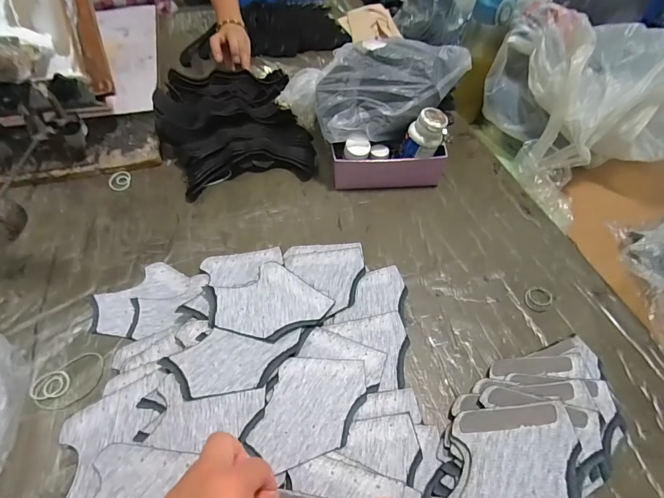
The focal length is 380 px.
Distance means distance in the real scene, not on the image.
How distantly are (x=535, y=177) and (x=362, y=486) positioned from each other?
19.95 inches

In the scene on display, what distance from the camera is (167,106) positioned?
0.62 metres

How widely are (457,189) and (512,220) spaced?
0.308ft

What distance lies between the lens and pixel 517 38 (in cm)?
60.9

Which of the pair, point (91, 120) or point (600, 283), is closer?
point (600, 283)

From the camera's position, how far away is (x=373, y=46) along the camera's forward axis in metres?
0.53

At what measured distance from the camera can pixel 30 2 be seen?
1.855 feet

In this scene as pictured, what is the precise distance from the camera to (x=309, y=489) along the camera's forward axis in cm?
34.1

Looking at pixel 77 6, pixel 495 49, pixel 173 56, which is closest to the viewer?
pixel 77 6

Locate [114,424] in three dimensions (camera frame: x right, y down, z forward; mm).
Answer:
(-212, 171, 371)

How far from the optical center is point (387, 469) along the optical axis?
1.163 ft

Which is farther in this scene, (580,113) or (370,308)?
(580,113)

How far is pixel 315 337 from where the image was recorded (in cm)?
43.3

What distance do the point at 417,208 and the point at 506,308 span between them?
0.19m

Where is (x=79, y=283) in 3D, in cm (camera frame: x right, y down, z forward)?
(-32.2, 4.3, 48.5)

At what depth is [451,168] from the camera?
2.049 feet

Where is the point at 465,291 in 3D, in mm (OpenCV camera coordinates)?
(169, 53, 483)

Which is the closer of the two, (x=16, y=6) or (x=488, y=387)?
(x=488, y=387)

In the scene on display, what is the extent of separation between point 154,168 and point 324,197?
28.7 cm

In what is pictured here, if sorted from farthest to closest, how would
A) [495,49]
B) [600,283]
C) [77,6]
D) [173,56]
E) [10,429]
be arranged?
[173,56] > [495,49] > [77,6] > [600,283] > [10,429]

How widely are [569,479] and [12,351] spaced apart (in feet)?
1.86

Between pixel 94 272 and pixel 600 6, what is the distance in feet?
6.18

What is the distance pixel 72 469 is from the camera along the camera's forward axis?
0.35 meters
